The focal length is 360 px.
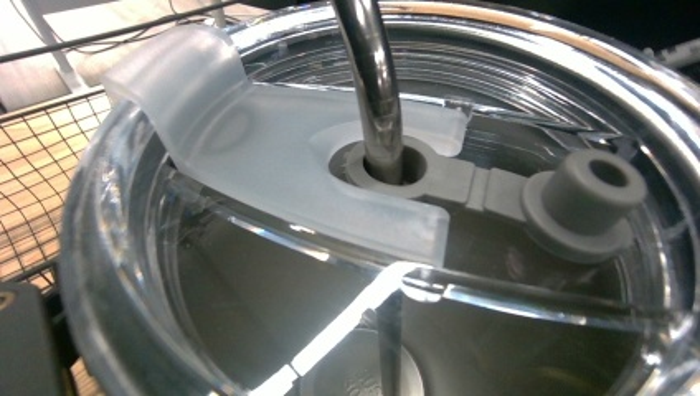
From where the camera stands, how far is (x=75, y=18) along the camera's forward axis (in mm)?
1463

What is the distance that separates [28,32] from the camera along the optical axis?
1542 millimetres
